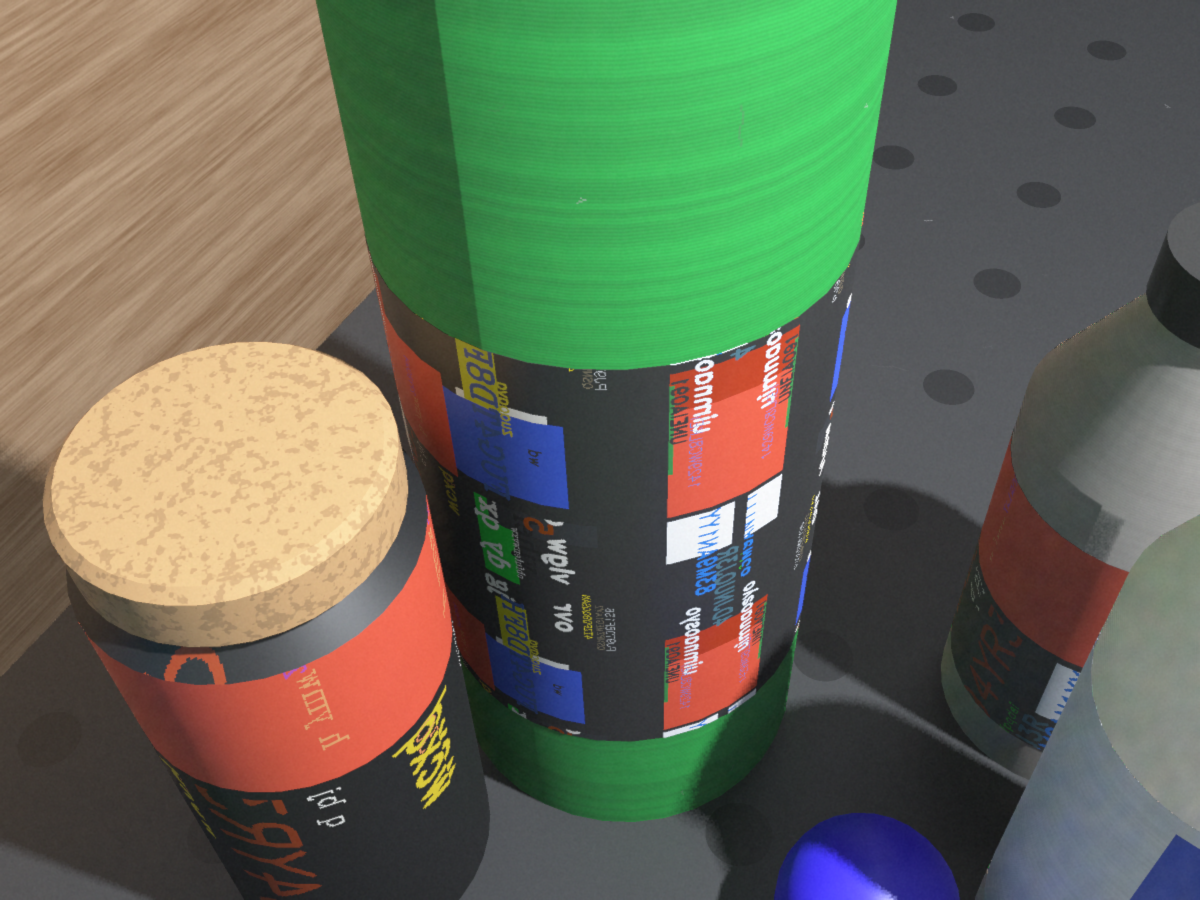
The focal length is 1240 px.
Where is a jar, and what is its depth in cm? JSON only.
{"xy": [278, 619], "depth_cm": 19.1}
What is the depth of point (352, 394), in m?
0.210
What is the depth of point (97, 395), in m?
0.846
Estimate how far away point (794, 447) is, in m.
0.226
